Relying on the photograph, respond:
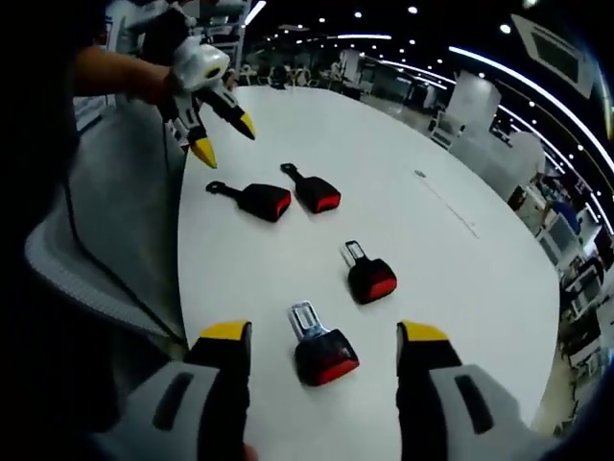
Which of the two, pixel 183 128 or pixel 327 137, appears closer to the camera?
pixel 183 128

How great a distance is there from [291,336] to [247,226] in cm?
16.1

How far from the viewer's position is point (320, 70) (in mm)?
3819

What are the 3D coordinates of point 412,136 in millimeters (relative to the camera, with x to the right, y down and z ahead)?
(499, -496, 854)

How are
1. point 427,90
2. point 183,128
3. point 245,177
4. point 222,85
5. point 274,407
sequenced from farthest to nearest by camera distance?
point 427,90, point 245,177, point 222,85, point 183,128, point 274,407

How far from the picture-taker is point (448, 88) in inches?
119.59

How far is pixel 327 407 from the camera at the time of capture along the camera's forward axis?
0.461 ft

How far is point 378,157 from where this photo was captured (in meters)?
0.535

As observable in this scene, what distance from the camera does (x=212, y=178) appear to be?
0.339 metres

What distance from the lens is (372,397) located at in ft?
0.497

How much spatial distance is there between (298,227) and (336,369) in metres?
0.197

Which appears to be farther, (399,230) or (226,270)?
(399,230)

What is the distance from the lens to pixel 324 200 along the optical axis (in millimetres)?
306

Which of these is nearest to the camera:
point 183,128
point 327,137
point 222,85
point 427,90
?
point 183,128

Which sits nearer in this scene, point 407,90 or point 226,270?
point 226,270

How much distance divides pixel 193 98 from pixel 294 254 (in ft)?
0.895

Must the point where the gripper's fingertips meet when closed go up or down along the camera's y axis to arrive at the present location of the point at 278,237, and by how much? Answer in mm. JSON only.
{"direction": "up", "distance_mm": 58}

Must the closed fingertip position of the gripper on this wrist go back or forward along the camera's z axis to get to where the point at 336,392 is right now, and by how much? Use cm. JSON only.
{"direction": "forward", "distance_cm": 2.7}

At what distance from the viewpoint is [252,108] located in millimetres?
729

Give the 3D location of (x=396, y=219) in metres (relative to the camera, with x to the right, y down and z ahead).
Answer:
(0.153, -0.029, 0.350)

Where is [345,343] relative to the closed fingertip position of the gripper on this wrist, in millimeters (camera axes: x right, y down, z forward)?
(26, 39, 43)

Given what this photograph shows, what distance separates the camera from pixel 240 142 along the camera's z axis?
459 mm

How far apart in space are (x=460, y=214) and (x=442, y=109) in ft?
16.477

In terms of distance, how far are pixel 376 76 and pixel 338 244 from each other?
5572mm

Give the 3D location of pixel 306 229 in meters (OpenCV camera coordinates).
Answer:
(-0.010, -0.009, 0.292)

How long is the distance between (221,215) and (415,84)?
5638 millimetres

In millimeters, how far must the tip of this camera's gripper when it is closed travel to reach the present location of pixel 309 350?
55
